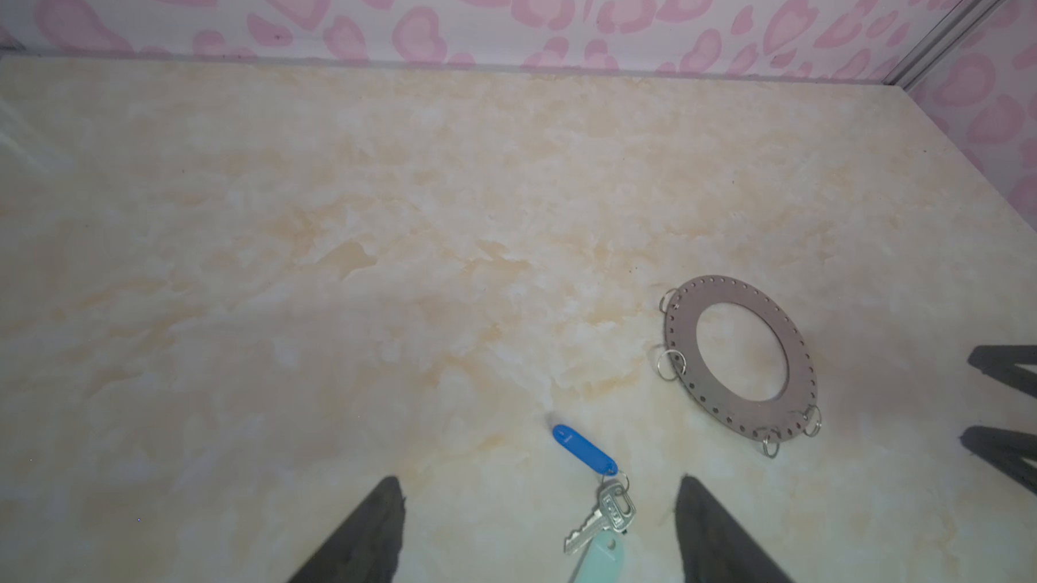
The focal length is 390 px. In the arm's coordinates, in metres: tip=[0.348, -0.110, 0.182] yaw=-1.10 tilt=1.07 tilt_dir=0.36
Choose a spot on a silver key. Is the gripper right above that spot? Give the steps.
Silver key: pixel (610, 516)
Going straight down, the gripper lands at: (483, 528)
Error right in the picture: about 0.081 m
Error up in the picture: about 0.006 m
Picture right, in the arm's axes = (cos(yaw), sin(yaw)) = (cos(-1.10), sin(-1.10)) = (0.454, -0.891)
Picture up, in the arm's axes = (-sin(yaw), cos(yaw)) = (0.891, 0.454)
Move = error right * picture right + error up * picture up = 0.081 * (0.454, -0.891) + 0.006 * (0.891, 0.454) = (0.042, -0.069) m
Goal = tip + move = (0.348, -0.110) + (0.042, -0.069) = (0.390, -0.179) m
Length of the move = sqrt(0.042^2 + (-0.069)^2) = 0.081 m
Lined up (within 0.02 m)? 0.081 >= 0.02, so no
